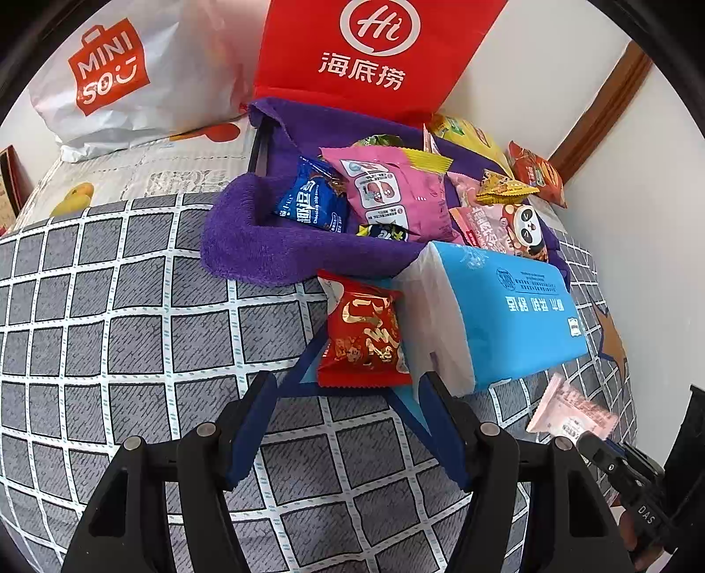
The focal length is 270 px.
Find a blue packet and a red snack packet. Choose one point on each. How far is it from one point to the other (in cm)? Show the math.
Blue packet: pixel (313, 203), depth ≈ 18.0 cm
Red snack packet: pixel (364, 335), depth ≈ 14.3 cm
Gap in the image plane ≈ 9.4 cm
Depth gap = 18.0 - 14.3 = 3.7 cm
Straight-line distance = √(gap in the image plane² + depth gap²) = √(9.4² + 3.7²) = 10.1 cm
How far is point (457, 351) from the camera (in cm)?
12.7
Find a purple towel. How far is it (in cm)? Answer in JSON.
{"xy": [265, 251], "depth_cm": 14.0}
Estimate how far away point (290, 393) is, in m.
0.14
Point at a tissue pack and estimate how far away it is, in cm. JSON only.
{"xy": [507, 309], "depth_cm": 13.6}
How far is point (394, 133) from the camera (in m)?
0.28
